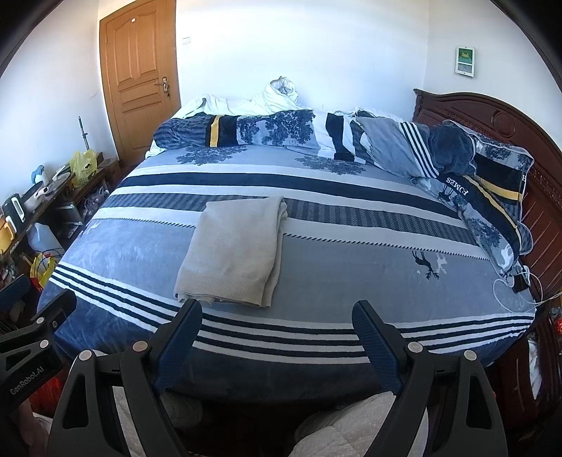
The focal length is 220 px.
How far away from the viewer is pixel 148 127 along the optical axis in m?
1.817

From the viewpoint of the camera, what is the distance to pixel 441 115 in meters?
1.175

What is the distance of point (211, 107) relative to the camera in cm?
120.4

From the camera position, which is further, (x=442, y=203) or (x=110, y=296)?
(x=442, y=203)

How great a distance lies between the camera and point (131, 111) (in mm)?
1645

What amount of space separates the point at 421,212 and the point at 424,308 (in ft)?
1.406

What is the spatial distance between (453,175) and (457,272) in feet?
1.762

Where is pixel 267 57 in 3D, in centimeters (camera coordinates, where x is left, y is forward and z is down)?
(8.9, 138.0, -161.6)

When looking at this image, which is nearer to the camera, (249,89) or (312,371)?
(312,371)

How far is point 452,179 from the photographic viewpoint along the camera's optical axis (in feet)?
2.404

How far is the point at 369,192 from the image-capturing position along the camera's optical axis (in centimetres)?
76.4

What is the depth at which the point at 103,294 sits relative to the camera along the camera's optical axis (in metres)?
0.414

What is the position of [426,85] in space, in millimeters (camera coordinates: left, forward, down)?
(-1455, 1303, -1533)

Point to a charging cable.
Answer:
(495,291)

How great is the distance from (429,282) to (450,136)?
645 millimetres

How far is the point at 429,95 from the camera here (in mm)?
1250

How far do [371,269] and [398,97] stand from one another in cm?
202.9

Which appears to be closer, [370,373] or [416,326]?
[370,373]
